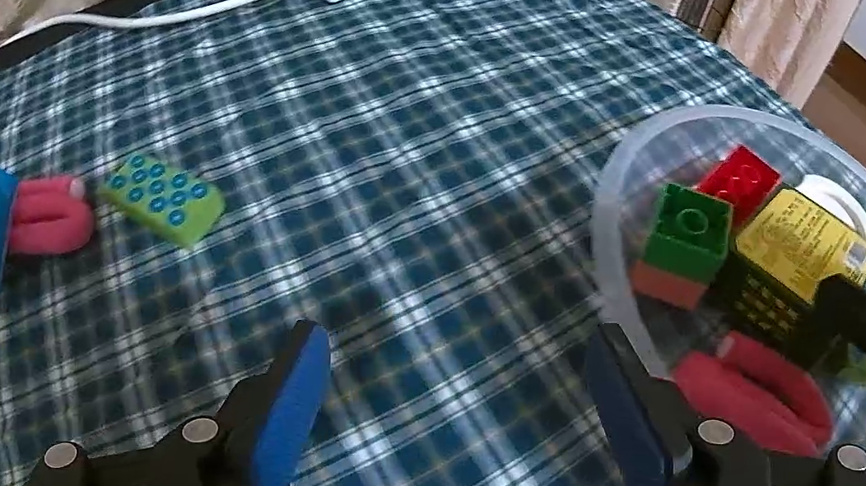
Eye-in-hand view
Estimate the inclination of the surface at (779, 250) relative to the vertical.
about 78 degrees
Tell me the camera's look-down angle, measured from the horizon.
about 55 degrees
